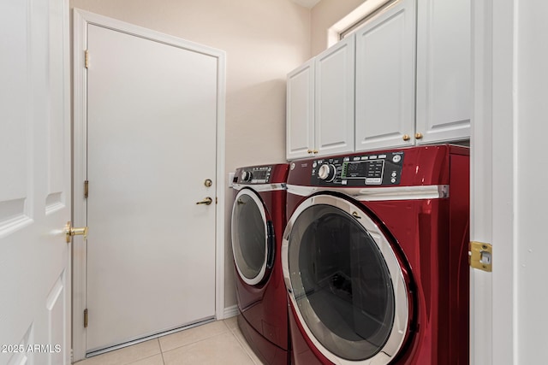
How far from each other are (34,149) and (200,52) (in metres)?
1.68

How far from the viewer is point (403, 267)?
2.29 feet

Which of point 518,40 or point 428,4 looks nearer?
point 518,40

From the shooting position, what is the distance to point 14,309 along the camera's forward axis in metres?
0.37

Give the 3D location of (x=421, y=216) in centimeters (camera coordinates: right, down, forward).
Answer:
(42, 10, 68)

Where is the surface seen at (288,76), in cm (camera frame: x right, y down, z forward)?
(14, -96, 215)

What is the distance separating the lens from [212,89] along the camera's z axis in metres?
1.91

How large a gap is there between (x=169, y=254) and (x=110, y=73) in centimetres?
129

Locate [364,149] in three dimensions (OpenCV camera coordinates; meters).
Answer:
(0.57, -0.21, 1.50)

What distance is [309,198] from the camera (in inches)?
39.7

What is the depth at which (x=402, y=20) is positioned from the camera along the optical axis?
1302mm

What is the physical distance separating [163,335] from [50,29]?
1893 millimetres

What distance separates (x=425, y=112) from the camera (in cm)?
121

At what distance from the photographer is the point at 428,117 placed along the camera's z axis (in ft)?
3.95

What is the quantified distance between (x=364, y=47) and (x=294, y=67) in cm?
95

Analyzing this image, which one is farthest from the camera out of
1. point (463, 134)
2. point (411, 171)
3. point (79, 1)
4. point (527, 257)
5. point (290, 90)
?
point (290, 90)

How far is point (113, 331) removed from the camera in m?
1.58

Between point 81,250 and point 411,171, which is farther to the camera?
point 81,250

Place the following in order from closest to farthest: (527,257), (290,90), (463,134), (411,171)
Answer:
1. (527,257)
2. (411,171)
3. (463,134)
4. (290,90)

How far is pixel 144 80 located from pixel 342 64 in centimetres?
138

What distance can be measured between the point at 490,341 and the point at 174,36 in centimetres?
223

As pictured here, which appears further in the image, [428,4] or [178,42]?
[178,42]

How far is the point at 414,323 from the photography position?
26.9 inches
